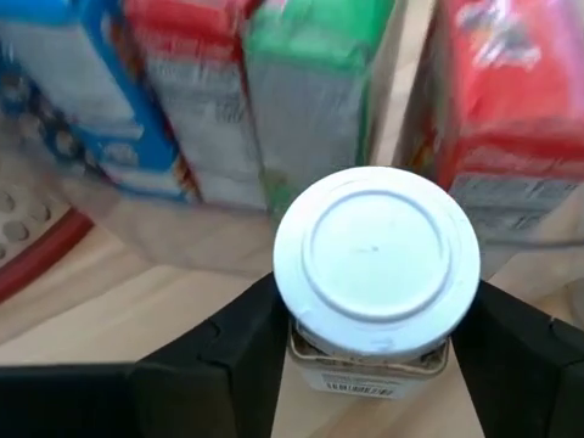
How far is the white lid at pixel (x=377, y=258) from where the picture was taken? That's 8.2 centimetres.
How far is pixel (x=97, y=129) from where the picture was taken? That's 17.1 centimetres.
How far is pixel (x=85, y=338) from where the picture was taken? That's 19.7 centimetres.
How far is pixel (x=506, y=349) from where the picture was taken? That's 6.9 centimetres.
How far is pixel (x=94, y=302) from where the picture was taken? That's 20.7 centimetres.
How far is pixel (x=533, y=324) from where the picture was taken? That's 6.8 centimetres.
